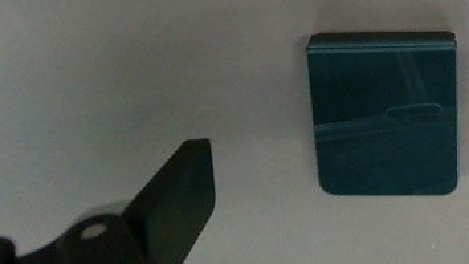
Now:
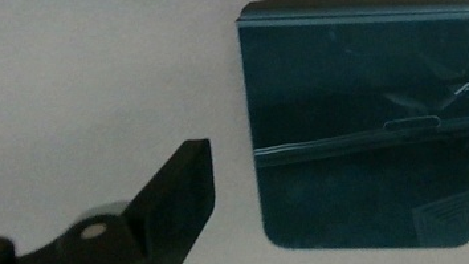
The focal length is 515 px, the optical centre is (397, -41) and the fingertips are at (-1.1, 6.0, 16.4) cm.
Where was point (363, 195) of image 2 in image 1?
[384, 160]
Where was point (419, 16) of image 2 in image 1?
[420, 48]
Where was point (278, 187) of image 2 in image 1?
[330, 154]
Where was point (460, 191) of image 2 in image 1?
[446, 159]
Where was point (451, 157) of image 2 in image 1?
[441, 136]
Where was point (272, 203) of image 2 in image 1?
[326, 164]
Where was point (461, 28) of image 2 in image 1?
[448, 56]
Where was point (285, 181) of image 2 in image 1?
[334, 150]
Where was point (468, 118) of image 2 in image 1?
[452, 111]
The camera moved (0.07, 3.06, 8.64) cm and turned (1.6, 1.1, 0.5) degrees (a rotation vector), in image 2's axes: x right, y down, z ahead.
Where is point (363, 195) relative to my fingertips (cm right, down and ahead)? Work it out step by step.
Match in image 1: (384, 160)
Lens distortion: small
With the camera's turn undone = (384, 160) rotated by (-1.6, -1.1, -0.5) degrees = (376, 177)
Disparity in y = 177 - 195 = -18 px
Pixels from centre = 177 - (-41) = 218 px
Depth = (focal length × move down - pixels from centre × move ahead) / disparity = (515 × 3.06 - 218 × 8.64) / (-18) = (1575.9 - 1883.52) / (-18) = -307.62 / (-18) = 17.1 cm
Right of the camera = (x - centre x) × depth / focal length = (363 - 397) × 17.1 / 515 = -1.1 cm
Down from the camera = (y - centre y) × depth / focal length = (195 - (-41)) × 17.1 / 515 = 7.8 cm
Offset = (right, down, depth) - fingertips = (-1.1, 7.8, 17.1) - (-1.1, 6.0, 16.4) = (0.0, 1.8, 0.7) cm
Would closing now pinch that exact spot? maybe
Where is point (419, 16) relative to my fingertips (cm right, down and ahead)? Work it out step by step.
Match in image 1: (420, 48)
Lens distortion: small
With the camera's turn undone = (420, 48) rotated by (-1.6, -1.1, -0.5) degrees = (411, 63)
Disparity in y = 63 - 16 = 47 px
Pixels from centre = 63 - (-41) = 104 px
Depth = (focal length × move down - pixels from centre × move ahead) / disparity = (515 × 3.06 - 104 × 8.64) / 47 = (1575.9 - 898.56) / 47 = 677.34 / 47 = 14.4 cm
Right of the camera = (x - centre x) × depth / focal length = (419 - 397) × 14.4 / 515 = 0.6 cm
Down from the camera = (y - centre y) × depth / focal length = (16 - (-41)) × 14.4 / 515 = 1.6 cm
Offset = (right, down, depth) - fingertips = (0.6, 1.6, 14.4) - (-1.1, 6.0, 16.4) = (1.7, -4.4, -2.0) cm
Would closing now pinch that exact spot? no
